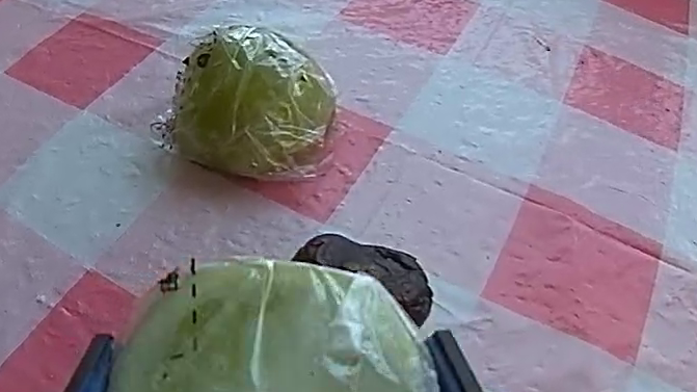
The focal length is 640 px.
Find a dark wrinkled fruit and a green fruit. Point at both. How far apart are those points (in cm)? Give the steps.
Dark wrinkled fruit: at (356, 253), depth ≈ 18.3 cm
Green fruit: at (252, 99), depth ≈ 21.6 cm
Difference in the image plane ≈ 5.8 cm
Depth difference = 21.6 - 18.3 = 3.3 cm
Total distance = √(difference in the image plane² + depth difference²) = √(5.8² + 3.3²) = 6.7 cm
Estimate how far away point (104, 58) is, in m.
0.282
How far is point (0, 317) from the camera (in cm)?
19.2
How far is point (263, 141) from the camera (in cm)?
21.7
